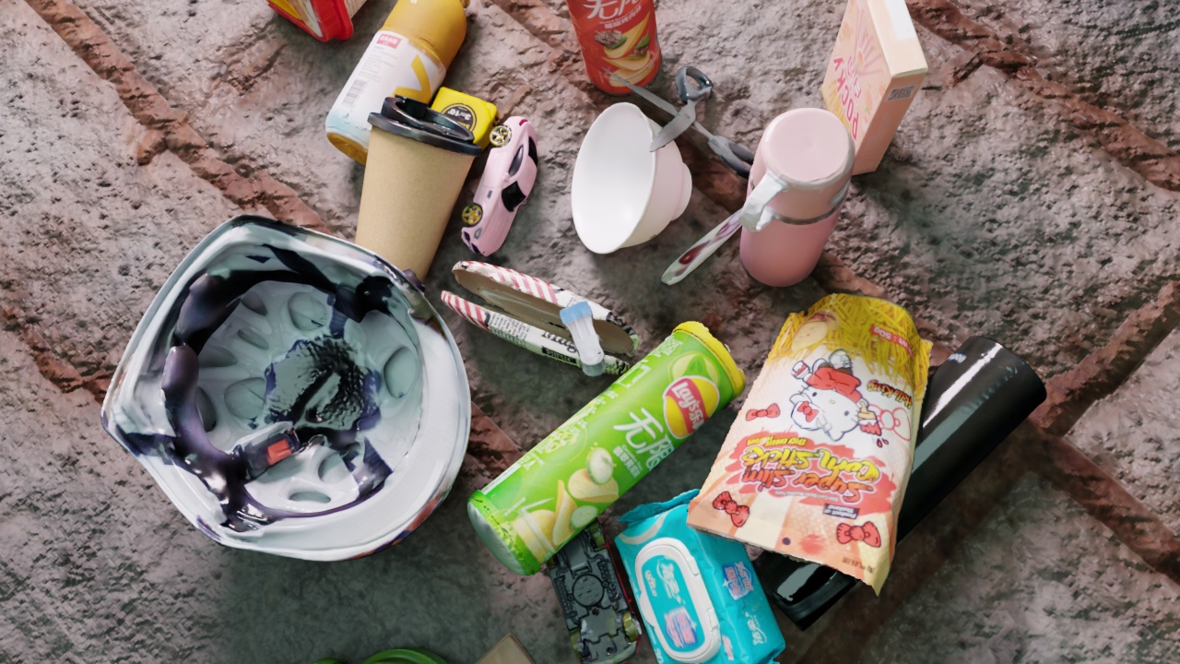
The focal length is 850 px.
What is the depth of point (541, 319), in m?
0.638
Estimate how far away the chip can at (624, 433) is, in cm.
61.7
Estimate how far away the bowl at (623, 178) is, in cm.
68.2
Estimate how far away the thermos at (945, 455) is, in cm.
60.1
